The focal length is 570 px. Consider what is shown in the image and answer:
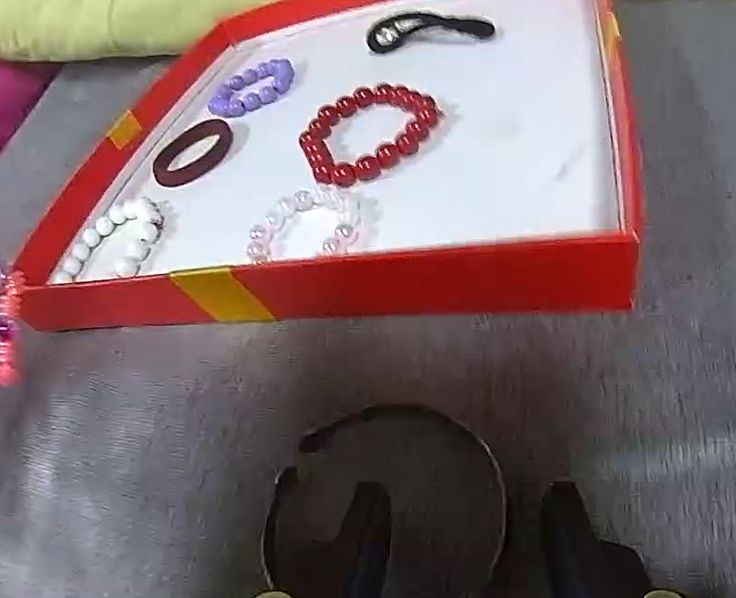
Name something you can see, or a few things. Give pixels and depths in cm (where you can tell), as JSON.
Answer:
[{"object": "thin metal bangle", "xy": [392, 513]}, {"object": "red tray", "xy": [415, 287], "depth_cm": 15.8}]

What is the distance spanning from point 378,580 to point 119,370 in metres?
0.143

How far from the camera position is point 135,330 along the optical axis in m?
0.214

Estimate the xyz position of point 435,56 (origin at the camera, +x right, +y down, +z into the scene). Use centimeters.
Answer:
(3.1, -12.5, 27.4)

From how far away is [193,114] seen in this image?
0.328m

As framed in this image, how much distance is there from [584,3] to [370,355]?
0.805 ft

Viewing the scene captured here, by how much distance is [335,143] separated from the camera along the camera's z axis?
0.798ft

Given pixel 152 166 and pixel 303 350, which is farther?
pixel 152 166

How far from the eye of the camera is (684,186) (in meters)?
0.171

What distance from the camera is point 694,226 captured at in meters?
0.158

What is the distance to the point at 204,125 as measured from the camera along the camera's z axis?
0.294 m

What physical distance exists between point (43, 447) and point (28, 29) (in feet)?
1.375

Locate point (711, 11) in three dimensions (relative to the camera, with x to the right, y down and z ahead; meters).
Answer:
(0.191, -0.176, 0.260)

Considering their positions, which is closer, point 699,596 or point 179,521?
point 699,596

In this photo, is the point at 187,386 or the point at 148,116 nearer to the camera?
the point at 187,386

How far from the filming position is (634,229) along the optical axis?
0.127 metres

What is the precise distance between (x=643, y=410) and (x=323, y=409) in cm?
8.6

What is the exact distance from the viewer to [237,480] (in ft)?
0.497
